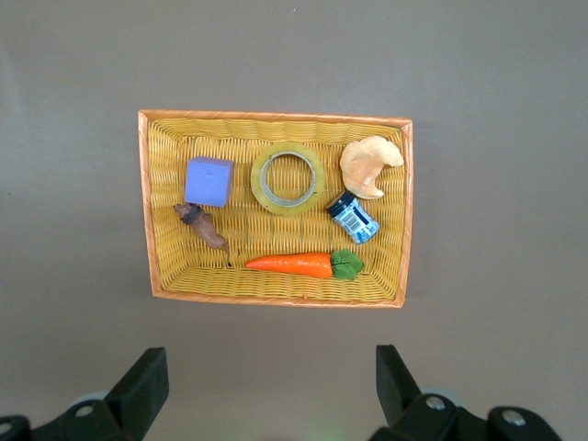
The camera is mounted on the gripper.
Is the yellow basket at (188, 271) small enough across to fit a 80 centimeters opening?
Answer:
Yep.
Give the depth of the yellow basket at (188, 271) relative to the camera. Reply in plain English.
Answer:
Measured from the camera, the yellow basket at (188, 271) is 59.1 centimeters away.
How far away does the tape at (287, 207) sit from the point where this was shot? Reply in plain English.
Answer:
The tape at (287, 207) appears at a camera distance of 53.9 centimeters.
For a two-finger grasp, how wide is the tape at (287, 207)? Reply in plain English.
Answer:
To grasp the tape at (287, 207), the gripper must open about 10.9 centimeters.
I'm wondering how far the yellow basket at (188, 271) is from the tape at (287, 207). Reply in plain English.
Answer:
The real-world distance between the tape at (287, 207) and the yellow basket at (188, 271) is approximately 20.2 centimeters.
